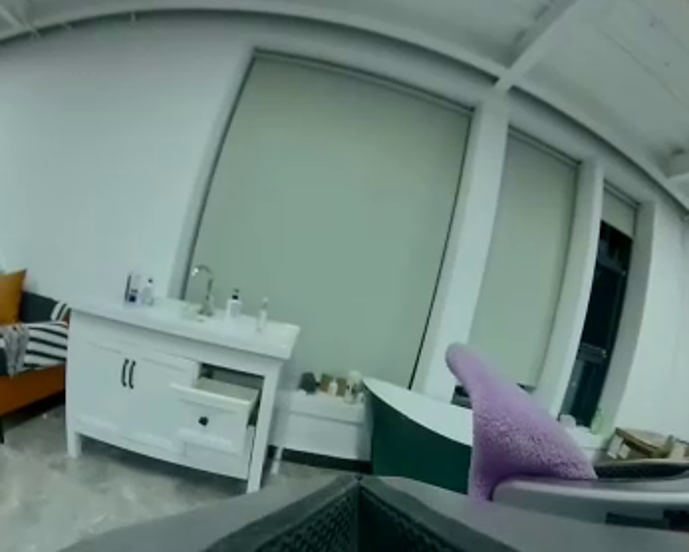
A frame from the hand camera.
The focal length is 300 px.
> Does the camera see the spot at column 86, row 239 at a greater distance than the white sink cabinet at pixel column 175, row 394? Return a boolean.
true
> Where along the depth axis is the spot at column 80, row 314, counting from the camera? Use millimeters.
1028 mm
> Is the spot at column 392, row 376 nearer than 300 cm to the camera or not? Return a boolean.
true
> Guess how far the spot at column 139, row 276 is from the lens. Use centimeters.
135.1 cm
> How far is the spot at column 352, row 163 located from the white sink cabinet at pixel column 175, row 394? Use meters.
1.575 m
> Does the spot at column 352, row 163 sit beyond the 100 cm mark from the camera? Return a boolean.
true
